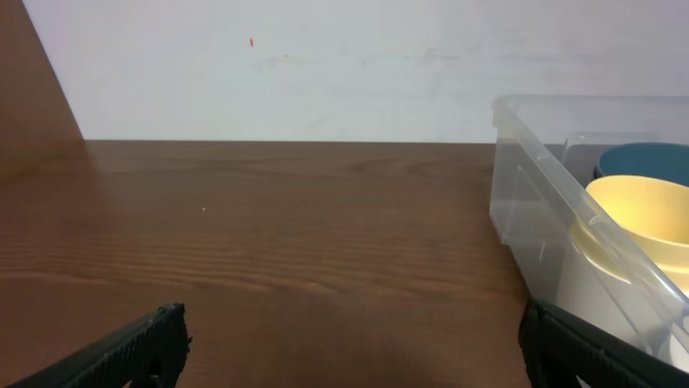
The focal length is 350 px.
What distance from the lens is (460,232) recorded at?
392mm

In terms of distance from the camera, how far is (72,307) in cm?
30.5

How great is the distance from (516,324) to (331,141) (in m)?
0.419

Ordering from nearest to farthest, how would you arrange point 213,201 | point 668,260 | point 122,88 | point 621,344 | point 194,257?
1. point 621,344
2. point 668,260
3. point 194,257
4. point 213,201
5. point 122,88

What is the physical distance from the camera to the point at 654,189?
0.766 ft

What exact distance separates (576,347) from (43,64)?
30.03 inches

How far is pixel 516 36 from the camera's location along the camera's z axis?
1.655 ft

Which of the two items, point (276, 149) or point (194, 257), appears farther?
point (276, 149)

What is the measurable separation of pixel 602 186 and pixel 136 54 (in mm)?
641

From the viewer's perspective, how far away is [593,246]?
0.198 m

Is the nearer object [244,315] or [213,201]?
[244,315]

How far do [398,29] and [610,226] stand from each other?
0.423 meters

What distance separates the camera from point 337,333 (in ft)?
0.922

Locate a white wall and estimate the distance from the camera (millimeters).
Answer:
(324, 65), 544 millimeters

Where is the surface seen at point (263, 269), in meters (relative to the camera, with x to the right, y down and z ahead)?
(-0.082, 0.074, 0.344)

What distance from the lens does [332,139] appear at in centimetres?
61.3

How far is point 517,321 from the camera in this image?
0.950 feet

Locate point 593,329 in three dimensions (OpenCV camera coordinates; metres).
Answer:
(0.052, 0.029, 0.073)

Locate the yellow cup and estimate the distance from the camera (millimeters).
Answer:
(635, 217), 240 millimeters
